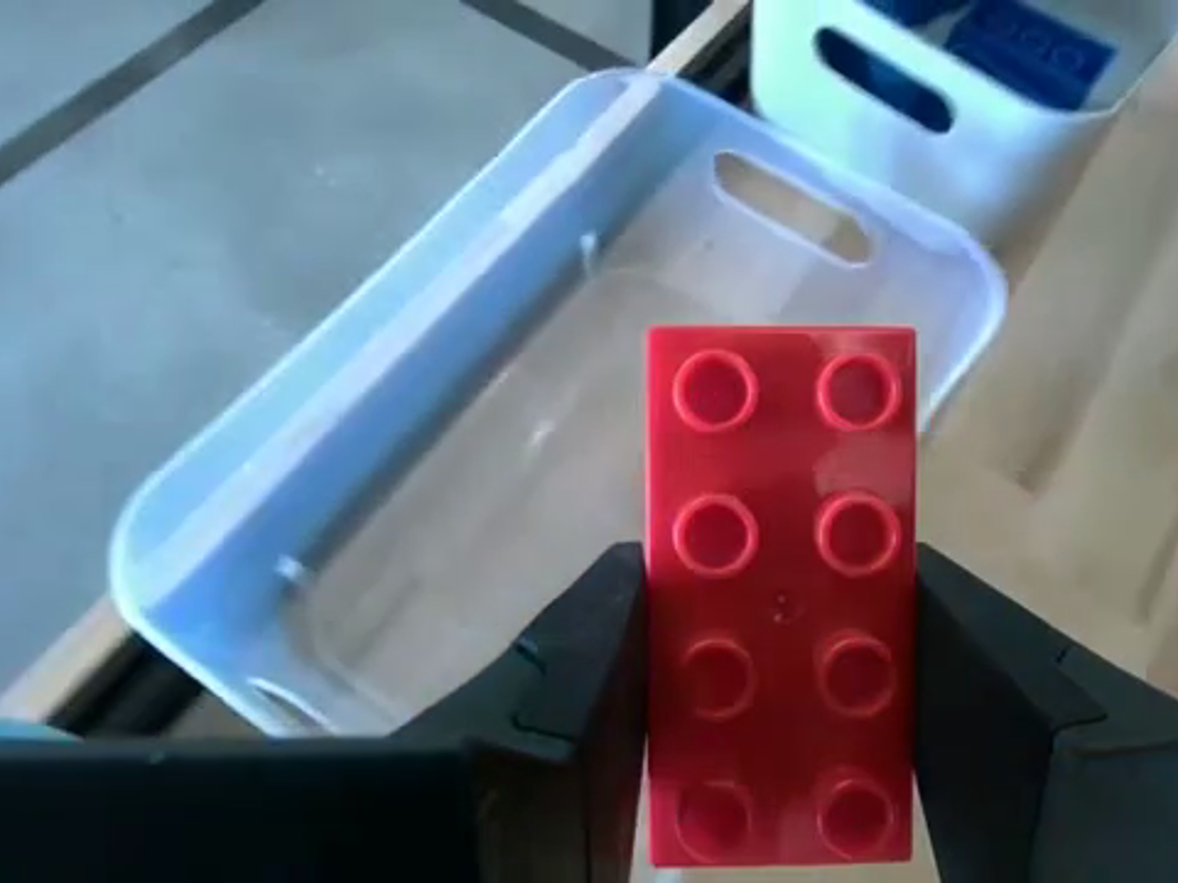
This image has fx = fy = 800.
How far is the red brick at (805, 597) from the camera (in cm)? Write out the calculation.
Actual span ~ 3.1 cm
Endpoints: (646, 597), (914, 597)
Apparent span = 914 - 646 = 268 px
Depth = focal length * actual span / apparent span = 800 * 3.1 / 268 = 9.3 cm
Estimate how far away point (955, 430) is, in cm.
28.2
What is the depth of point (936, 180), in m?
0.28
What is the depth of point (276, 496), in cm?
20.5
